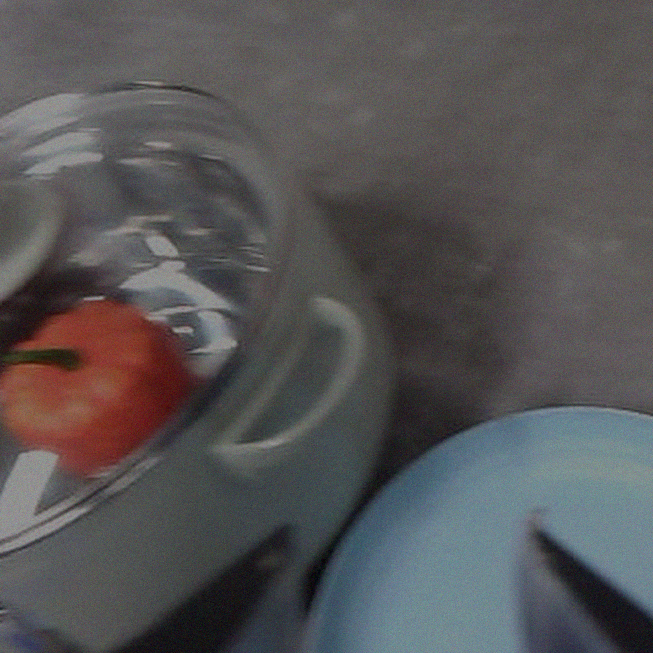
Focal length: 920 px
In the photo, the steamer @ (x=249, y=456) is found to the left of the gripper.
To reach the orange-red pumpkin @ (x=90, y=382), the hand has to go left.
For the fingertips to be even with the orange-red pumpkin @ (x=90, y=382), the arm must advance 247 mm.
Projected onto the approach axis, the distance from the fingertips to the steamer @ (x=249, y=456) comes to 171 mm.
